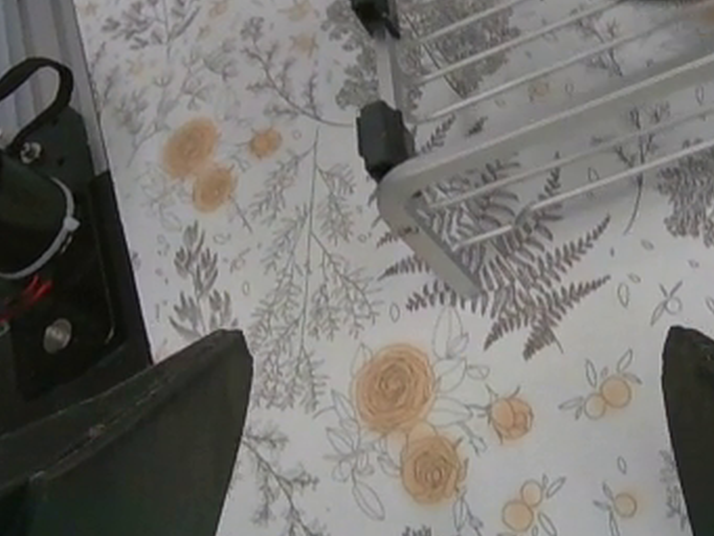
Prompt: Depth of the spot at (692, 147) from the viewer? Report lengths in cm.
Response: It's 33.4 centimeters away.

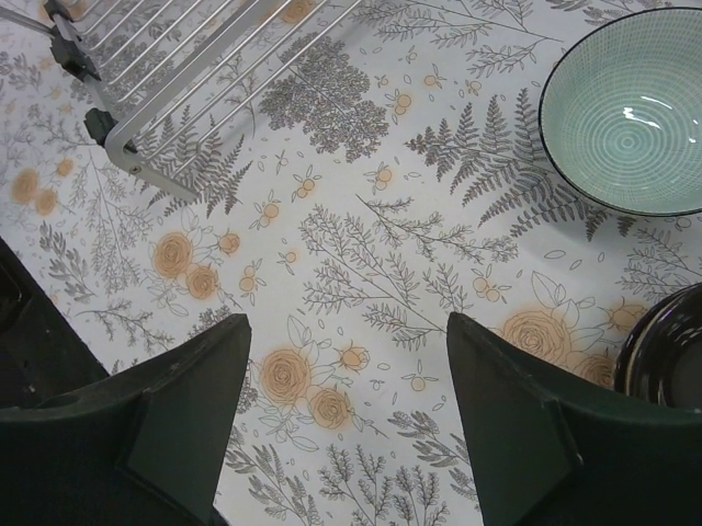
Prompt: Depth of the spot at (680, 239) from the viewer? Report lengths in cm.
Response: It's 25.0 centimeters away.

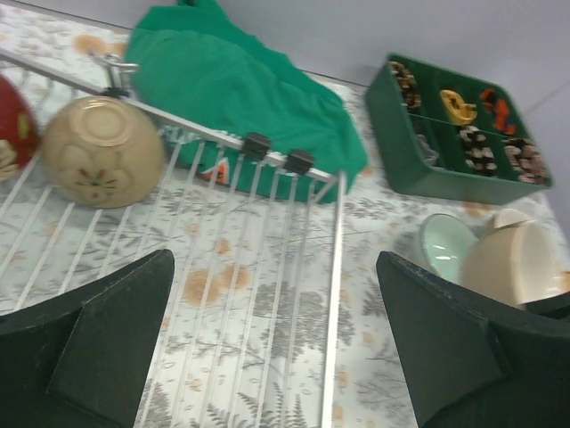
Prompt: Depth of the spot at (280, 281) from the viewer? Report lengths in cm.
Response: It's 41.3 centimeters away.

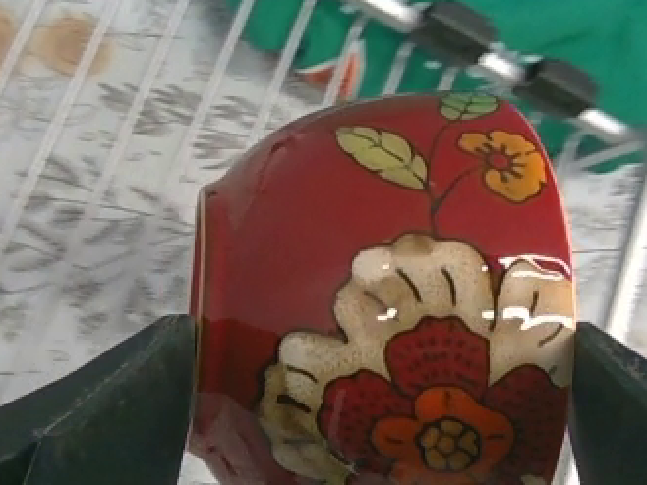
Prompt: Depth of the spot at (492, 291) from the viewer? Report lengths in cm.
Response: It's 13.3 centimeters away.

